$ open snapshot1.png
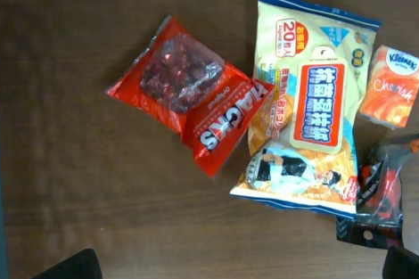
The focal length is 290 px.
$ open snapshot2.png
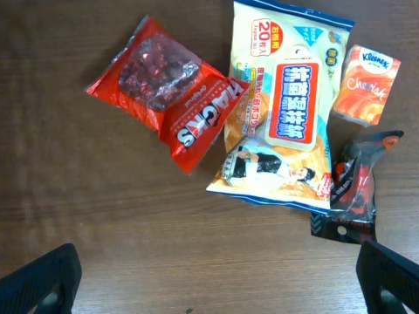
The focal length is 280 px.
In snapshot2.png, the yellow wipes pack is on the right.
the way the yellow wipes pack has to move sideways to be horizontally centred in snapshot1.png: left.
